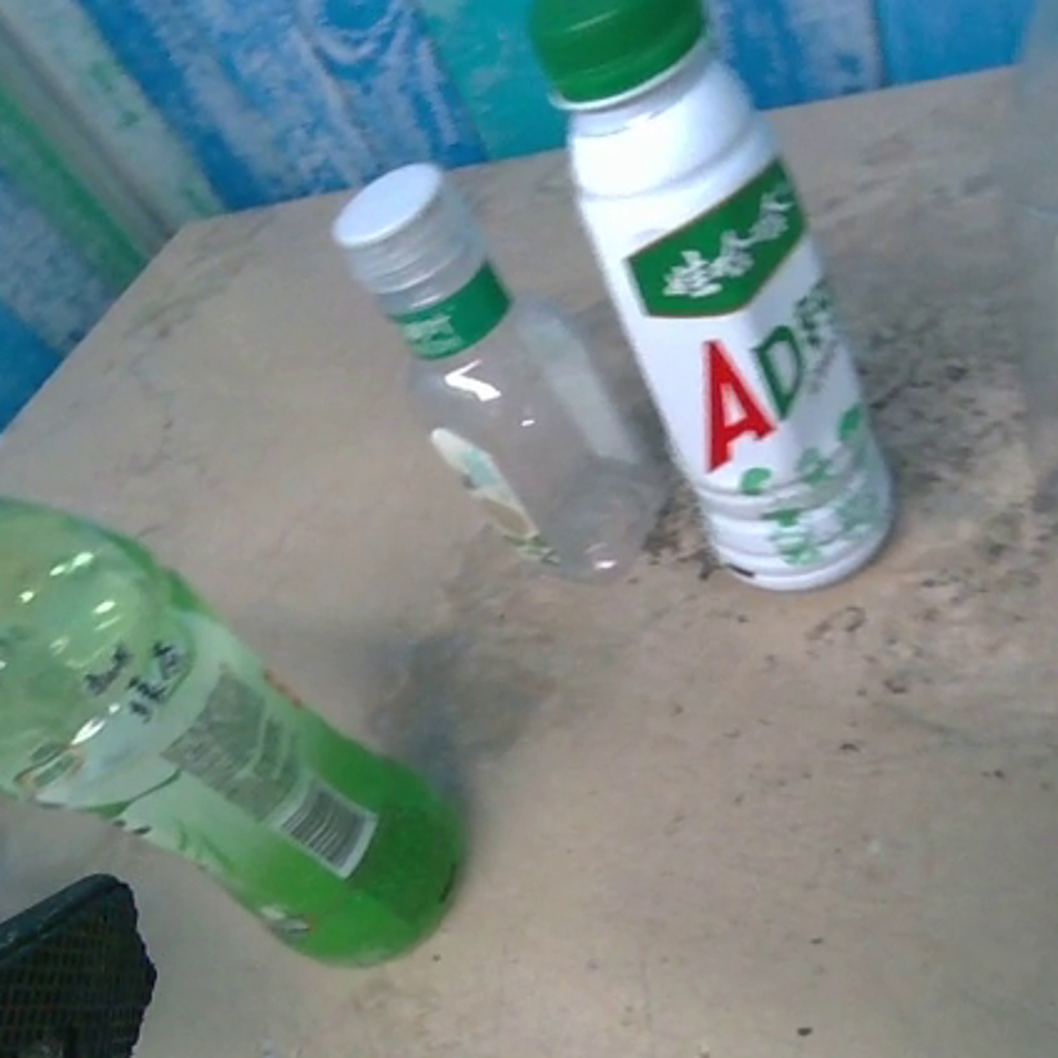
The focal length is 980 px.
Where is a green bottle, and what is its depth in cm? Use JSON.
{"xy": [33, 648], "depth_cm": 21.2}
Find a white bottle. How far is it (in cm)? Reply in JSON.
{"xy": [690, 210], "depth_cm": 24.0}
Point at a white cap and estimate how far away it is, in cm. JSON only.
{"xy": [404, 230], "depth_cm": 28.6}
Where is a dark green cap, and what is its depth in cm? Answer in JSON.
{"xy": [603, 48], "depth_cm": 21.8}
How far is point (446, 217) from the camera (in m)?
0.29
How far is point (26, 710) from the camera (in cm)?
21.2
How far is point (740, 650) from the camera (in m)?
0.35
